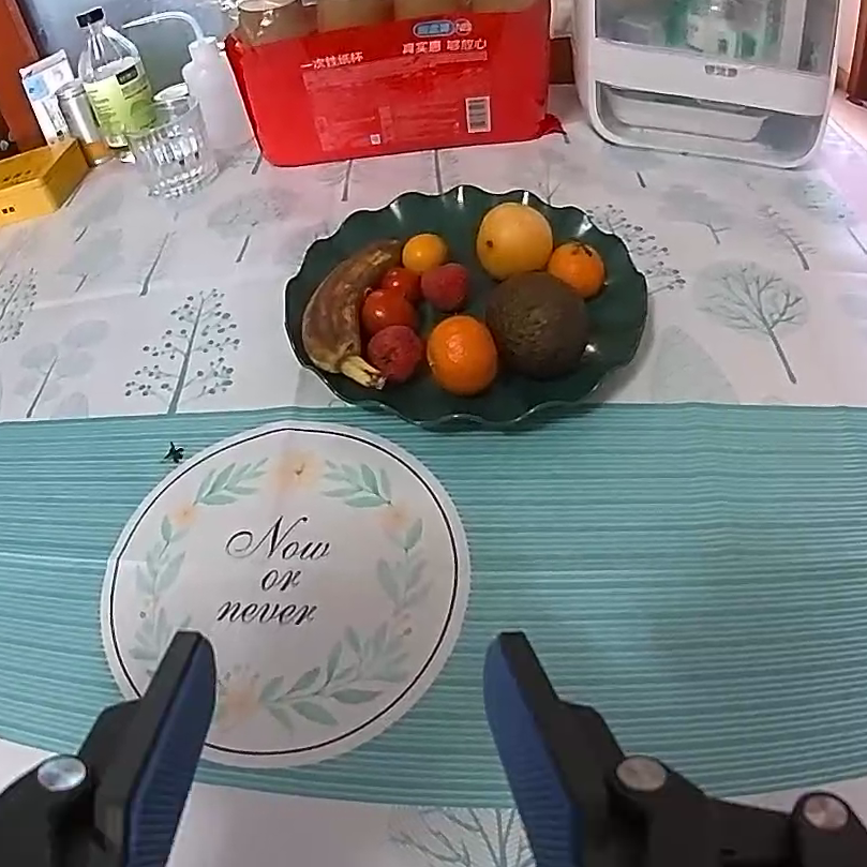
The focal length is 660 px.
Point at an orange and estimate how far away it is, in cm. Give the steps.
Location: (462, 356)
Opposite edges: (452, 316), (472, 395)
Size in pixels = sqrt((472 - 452)**2 + (395 - 316)**2) = 81 px
True size ~ 4.7 cm
Depth = focal length * true size / size in pixels = 660 * 4.7 / 81 = 38.3 cm
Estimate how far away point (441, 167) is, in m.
0.552
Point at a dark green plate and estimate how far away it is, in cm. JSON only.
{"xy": [626, 340], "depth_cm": 36.5}
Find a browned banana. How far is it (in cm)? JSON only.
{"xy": [337, 313], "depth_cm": 38.9}
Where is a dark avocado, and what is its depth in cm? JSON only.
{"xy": [540, 324], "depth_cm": 34.2}
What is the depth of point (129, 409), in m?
0.436
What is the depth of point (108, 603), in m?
0.351
